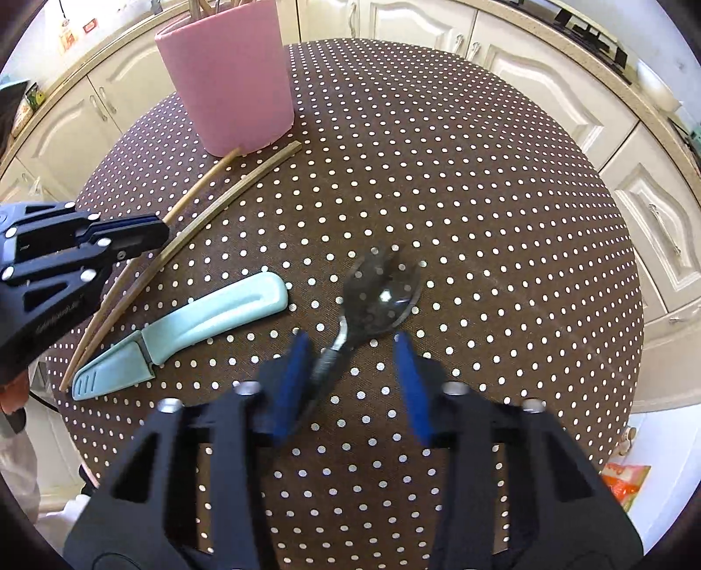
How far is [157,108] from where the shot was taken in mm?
218

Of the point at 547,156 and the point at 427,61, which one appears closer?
the point at 547,156

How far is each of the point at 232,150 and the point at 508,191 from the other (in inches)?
7.92

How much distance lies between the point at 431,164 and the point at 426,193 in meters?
0.028

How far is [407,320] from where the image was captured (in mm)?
133

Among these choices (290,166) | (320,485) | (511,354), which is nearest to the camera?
(320,485)

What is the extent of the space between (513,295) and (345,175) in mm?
127

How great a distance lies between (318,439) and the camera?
0.366 feet

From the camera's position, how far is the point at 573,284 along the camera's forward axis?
0.459ft

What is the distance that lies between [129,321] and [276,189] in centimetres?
13.1

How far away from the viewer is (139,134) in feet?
0.654

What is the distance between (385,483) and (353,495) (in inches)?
0.66

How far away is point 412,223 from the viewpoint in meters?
0.154

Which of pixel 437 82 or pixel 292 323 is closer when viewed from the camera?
pixel 292 323

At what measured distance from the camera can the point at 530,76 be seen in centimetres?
36.6

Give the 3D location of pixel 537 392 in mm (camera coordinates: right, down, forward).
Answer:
(106, 68, 117)

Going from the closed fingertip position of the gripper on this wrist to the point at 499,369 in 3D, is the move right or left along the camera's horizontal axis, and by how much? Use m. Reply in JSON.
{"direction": "right", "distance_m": 0.077}

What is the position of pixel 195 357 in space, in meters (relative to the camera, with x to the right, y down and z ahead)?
(-0.086, 0.046, 0.124)

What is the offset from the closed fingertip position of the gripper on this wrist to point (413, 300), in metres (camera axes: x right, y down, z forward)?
(0.030, -0.023, 0.006)

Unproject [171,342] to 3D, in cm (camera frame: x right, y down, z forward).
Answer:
(-9.8, 3.8, 11.9)

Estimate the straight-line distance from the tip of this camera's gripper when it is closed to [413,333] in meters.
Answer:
0.030

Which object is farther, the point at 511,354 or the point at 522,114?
the point at 522,114

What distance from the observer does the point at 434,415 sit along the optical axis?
0.061 metres

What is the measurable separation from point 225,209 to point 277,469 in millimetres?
155

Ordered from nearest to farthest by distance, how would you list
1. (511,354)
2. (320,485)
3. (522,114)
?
(320,485) → (511,354) → (522,114)

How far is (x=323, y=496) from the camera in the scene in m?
0.099

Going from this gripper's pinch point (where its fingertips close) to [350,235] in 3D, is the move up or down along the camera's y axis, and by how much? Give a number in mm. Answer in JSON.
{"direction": "up", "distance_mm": 57}
